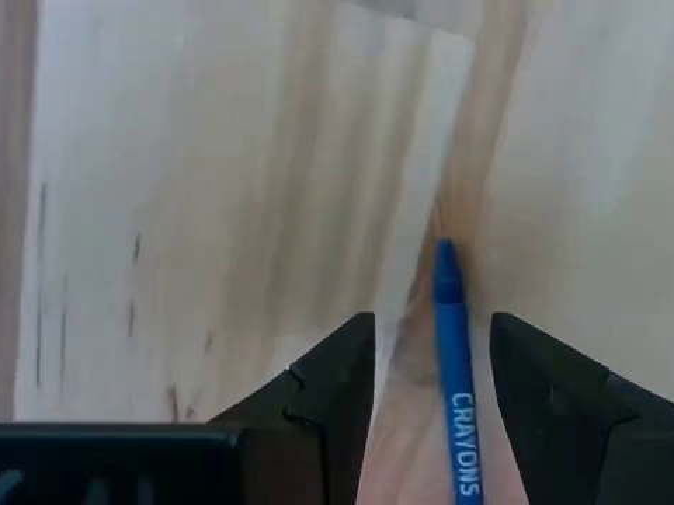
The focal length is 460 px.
Operator: The gripper should point straight at the blue crayon @ (454, 366). How far must it move in each in-plane direction in meters?
Robot: right 0.004 metres, down 0.009 metres
